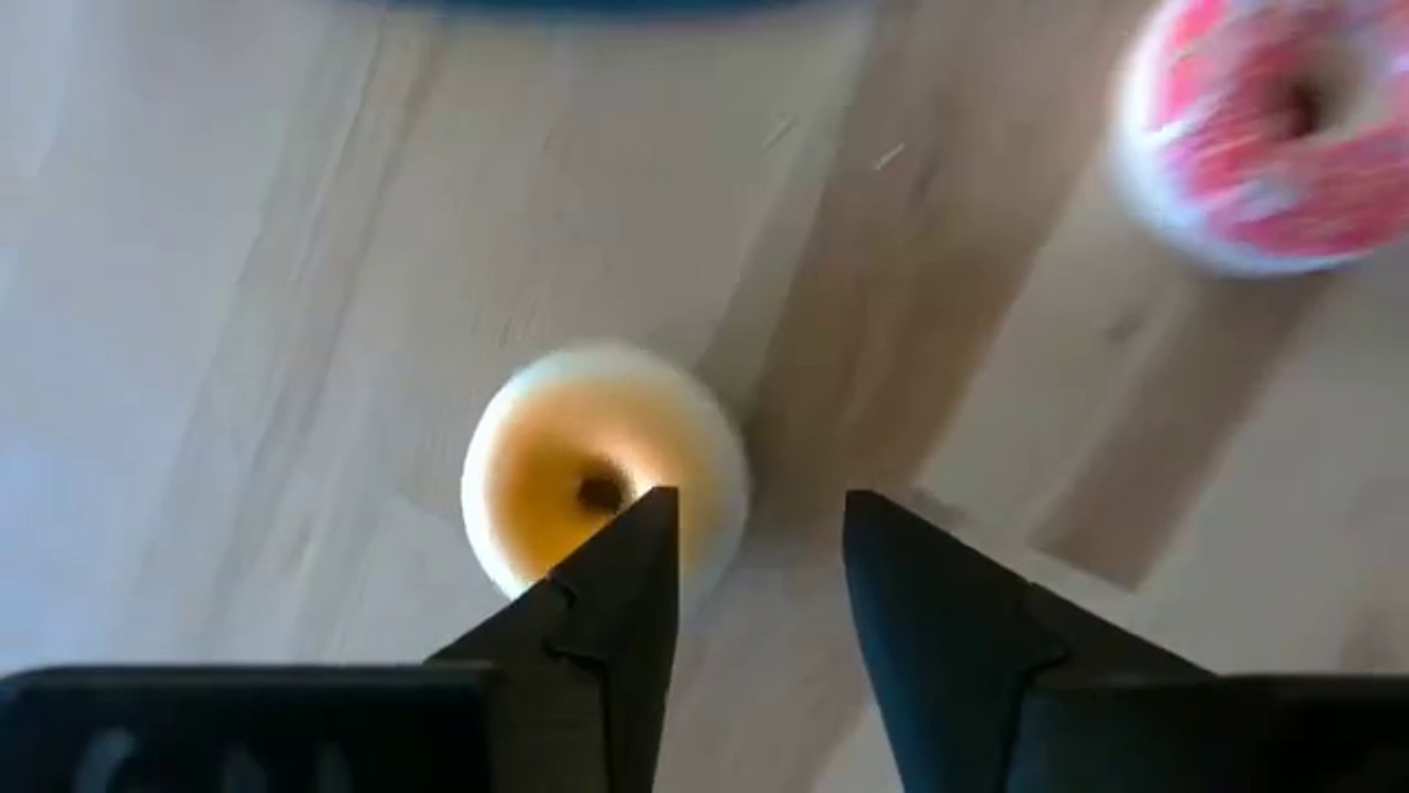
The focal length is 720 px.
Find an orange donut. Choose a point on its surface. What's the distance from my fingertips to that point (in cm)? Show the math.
Where the fingertips would meet: pixel (776, 528), depth ≈ 11.0 cm
Orange donut: pixel (604, 426), depth ≈ 11.6 cm
Forward = object depth - fingertip depth = 11.6 - 11.0 = 0.6 cm
Right of the fingertips ≈ -2.7 cm
Down from the fingertips ≈ -1.5 cm
Distance = √(forward² + right² + down²) = √(0.6² + (-2.7)² + (-1.5)²) = 3.1 cm
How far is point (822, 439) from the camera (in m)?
0.128
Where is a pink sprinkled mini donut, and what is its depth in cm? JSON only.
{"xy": [1260, 150], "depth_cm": 9.8}
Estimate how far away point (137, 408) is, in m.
0.142
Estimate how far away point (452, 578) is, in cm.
13.9
